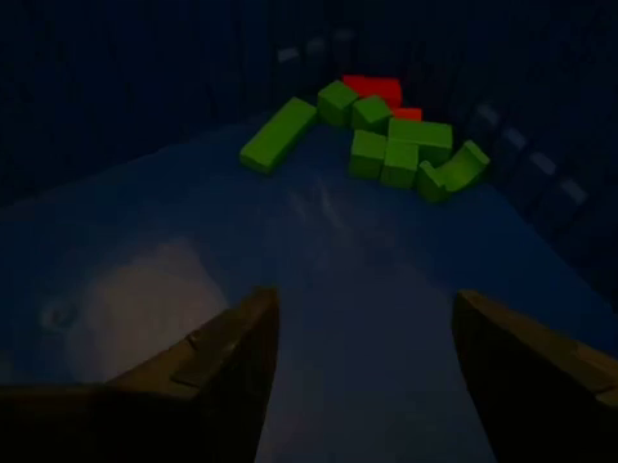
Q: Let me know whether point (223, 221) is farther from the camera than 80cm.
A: No
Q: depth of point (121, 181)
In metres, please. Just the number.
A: 0.371
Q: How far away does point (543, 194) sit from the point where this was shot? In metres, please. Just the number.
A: 0.345
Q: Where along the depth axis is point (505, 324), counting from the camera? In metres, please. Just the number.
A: 0.080
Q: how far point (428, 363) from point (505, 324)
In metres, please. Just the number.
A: 0.242
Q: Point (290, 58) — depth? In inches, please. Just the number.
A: 15.3
